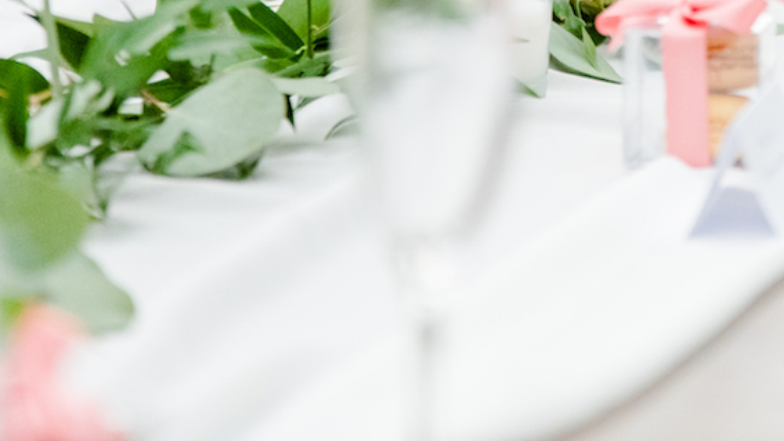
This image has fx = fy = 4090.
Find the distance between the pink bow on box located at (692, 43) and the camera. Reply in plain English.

Close to 1.36 metres.

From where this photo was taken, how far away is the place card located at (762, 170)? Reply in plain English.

1.33 metres, roughly.

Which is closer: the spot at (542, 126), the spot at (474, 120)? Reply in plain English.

It's the spot at (474, 120).

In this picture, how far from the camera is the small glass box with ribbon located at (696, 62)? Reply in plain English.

Its depth is about 1.36 metres.

